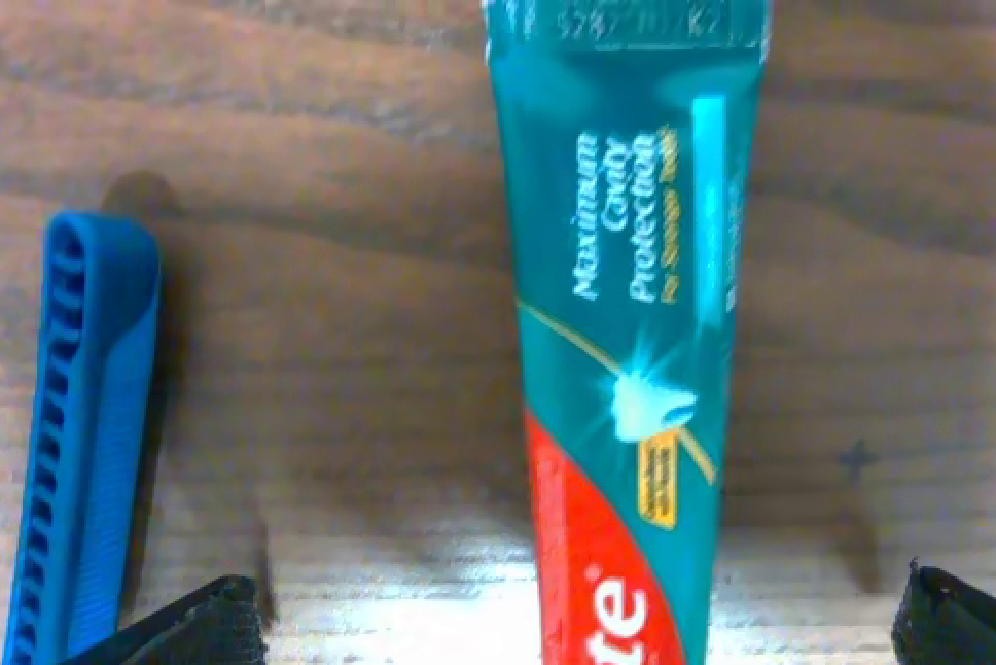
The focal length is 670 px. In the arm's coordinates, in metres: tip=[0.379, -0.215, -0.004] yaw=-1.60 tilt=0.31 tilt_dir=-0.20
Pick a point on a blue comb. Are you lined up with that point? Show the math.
Blue comb: at (101, 254)
Going straight down, the gripper lands at: (559, 608)
Error right in the picture ≈ -0.054 m
Error up in the picture ≈ 0.049 m
Picture right, in the arm's axes = (cos(yaw), sin(yaw)) = (cos(-1.60), sin(-1.60)) = (-0.029, -1.000)
Picture up, in the arm's axes = (-sin(yaw), cos(yaw)) = (1.000, -0.029)
Move = error right × picture right + error up × picture up = -0.054 × (-0.029, -1.000) + 0.049 × (1.000, -0.029) = (0.051, 0.053) m
Goal = tip + move = (0.379, -0.215) + (0.051, 0.053) = (0.430, -0.162) m
Length of the move = √(0.051² + 0.053²) = 0.074 m
Lined up (within 0.02 m)? 0.074 ≥ 0.02, so no
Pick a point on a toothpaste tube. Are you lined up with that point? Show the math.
Toothpaste tube: at (624, 75)
Going straight down, the gripper lands at: (559, 608)
Error right in the picture ≈ 0.006 m
Error up in the picture ≈ 0.070 m
Picture right, in the arm's axes = (cos(yaw), sin(yaw)) = (cos(-1.60), sin(-1.60)) = (-0.029, -1.000)
Picture up, in the arm's axes = (-sin(yaw), cos(yaw)) = (1.000, -0.029)
Move = error right × picture right + error up × picture up = 0.006 × (-0.029, -1.000) + 0.070 × (1.000, -0.029) = (0.070, -0.008) m
Goal = tip + move = (0.379, -0.215) + (0.070, -0.008) = (0.449, -0.223) m
Length of the move = √(0.070² + (-0.008)²) = 0.070 m
Lined up (within 0.02 m)? 0.070 ≥ 0.02, so no
